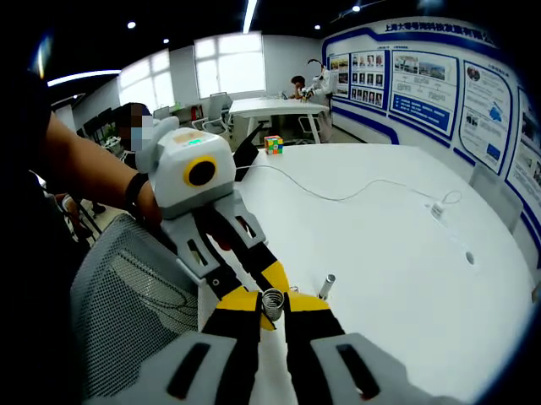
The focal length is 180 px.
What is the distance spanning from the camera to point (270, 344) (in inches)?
7.17

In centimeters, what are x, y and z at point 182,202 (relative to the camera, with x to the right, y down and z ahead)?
(-7.6, -0.5, 13.3)

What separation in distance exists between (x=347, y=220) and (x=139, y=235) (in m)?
0.38

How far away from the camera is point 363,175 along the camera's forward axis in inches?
19.72

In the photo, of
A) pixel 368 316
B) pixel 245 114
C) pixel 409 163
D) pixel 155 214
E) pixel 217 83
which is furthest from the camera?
pixel 217 83

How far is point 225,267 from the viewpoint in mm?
135

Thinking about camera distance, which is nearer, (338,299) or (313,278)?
(338,299)

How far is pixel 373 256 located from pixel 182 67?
482.3 cm

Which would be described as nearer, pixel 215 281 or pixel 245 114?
pixel 215 281

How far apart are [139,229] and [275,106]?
202.7cm

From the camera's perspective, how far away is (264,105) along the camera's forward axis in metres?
1.95

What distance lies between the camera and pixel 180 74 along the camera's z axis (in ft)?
9.44

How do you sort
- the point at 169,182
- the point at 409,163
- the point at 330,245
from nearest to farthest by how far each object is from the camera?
the point at 169,182 < the point at 330,245 < the point at 409,163

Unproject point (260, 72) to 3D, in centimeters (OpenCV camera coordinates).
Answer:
(-31.0, -324.6, 331.8)

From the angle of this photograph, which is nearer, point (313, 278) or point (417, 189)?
point (313, 278)

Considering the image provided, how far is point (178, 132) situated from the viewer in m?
0.13

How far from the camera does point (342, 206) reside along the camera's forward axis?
0.39 m

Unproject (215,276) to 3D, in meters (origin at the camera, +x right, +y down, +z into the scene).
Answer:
(-0.046, 0.054, 0.129)

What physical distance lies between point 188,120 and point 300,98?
263.2 centimetres

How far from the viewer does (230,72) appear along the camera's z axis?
319.1 cm

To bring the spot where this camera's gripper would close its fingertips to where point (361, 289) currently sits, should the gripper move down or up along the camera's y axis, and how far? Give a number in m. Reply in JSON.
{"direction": "down", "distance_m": 0.066}

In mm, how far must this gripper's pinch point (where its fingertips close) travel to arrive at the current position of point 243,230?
63

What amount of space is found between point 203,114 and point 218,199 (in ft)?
14.58

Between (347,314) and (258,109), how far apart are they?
6.573ft

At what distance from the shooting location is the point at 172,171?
0.354ft

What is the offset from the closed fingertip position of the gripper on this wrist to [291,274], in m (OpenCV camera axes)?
(0.023, 0.043, 0.142)

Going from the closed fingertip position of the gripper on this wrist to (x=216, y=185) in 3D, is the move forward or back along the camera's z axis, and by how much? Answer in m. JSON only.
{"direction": "forward", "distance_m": 0.023}
